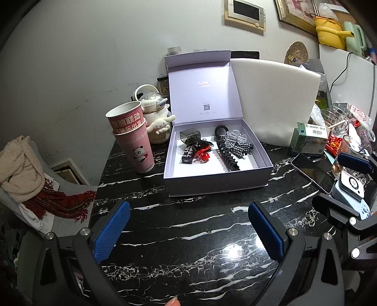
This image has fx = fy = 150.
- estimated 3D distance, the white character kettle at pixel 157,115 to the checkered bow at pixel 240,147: 254 millimetres.
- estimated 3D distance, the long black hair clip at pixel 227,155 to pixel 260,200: 133 millimetres.
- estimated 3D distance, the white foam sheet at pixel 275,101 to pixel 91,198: 956 millimetres.
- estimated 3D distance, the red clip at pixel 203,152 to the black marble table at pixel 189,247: 231 millimetres.
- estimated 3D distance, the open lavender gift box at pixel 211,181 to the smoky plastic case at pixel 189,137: 155 millimetres.
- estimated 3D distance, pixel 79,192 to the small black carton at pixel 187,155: 774 millimetres.
